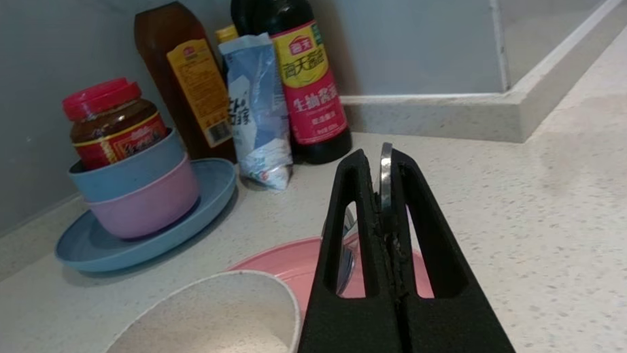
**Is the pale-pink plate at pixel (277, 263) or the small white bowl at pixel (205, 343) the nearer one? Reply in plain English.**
Looking at the pale-pink plate at pixel (277, 263) and the small white bowl at pixel (205, 343), the camera sits closer to the small white bowl.

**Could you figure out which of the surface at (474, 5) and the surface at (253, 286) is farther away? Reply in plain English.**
Comparing the surface at (253, 286) and the surface at (474, 5), the more distant object is the surface at (474, 5).

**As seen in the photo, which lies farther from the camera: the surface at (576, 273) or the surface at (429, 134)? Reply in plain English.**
Between the surface at (576, 273) and the surface at (429, 134), the more distant from the lens is the surface at (429, 134).

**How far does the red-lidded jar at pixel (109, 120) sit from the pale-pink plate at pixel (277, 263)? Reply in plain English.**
The distance from the pale-pink plate at pixel (277, 263) to the red-lidded jar at pixel (109, 120) is 24.3 centimetres.

